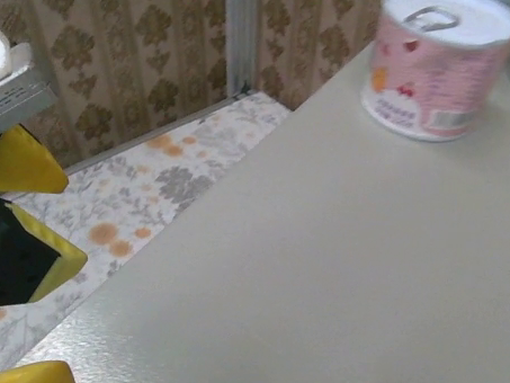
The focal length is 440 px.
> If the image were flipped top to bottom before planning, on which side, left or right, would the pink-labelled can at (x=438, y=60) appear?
right
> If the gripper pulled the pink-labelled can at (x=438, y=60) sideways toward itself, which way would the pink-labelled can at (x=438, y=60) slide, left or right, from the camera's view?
left
